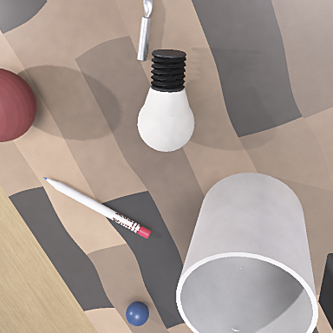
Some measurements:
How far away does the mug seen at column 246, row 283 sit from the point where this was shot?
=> 12.5 in
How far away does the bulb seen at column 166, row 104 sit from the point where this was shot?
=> 10.4 in
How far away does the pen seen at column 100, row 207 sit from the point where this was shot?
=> 14.2 in
